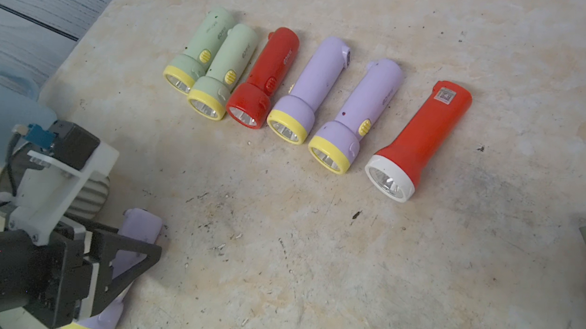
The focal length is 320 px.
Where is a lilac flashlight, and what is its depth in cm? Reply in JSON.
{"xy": [333, 144], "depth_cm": 29.3}
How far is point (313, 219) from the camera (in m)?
0.314
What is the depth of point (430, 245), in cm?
27.4
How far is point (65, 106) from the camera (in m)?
0.493
